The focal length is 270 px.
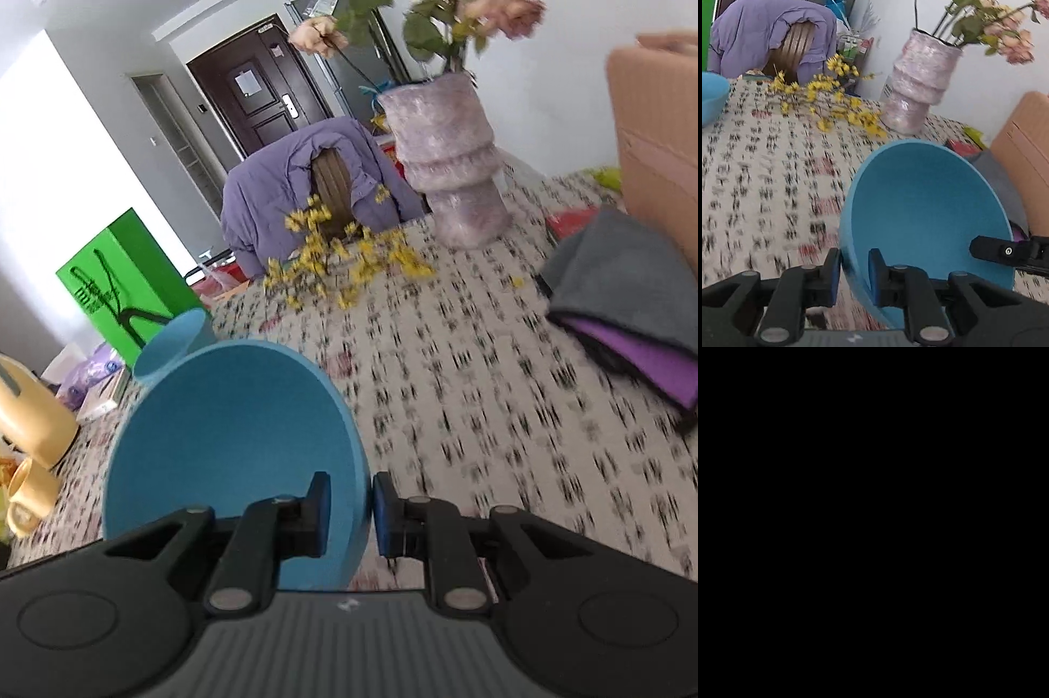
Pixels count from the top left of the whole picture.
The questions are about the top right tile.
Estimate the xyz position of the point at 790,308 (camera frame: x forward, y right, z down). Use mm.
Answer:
(67, -24, 38)

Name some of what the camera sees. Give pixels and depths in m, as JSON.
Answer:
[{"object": "pink vase", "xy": [921, 92], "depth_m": 0.578}]

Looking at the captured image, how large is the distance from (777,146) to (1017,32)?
50.7cm

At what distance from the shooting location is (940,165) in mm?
216

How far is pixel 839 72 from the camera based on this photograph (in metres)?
0.489

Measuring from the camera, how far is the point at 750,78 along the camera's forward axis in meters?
0.887

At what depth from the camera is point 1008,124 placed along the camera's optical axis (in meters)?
0.579

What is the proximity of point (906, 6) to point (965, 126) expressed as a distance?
3.623 feet

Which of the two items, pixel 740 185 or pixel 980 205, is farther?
pixel 740 185

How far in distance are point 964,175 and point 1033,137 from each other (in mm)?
405

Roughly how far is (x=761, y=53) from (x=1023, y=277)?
1.179 meters

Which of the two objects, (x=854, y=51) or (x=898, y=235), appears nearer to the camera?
(x=898, y=235)

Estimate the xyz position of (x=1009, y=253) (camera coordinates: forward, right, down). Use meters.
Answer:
(0.168, 0.095, 0.054)

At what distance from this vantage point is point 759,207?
0.338 m

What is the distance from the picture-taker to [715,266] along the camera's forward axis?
0.829 ft

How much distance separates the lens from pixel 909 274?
96 millimetres

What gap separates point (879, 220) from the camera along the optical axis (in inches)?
8.01

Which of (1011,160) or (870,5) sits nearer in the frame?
(1011,160)
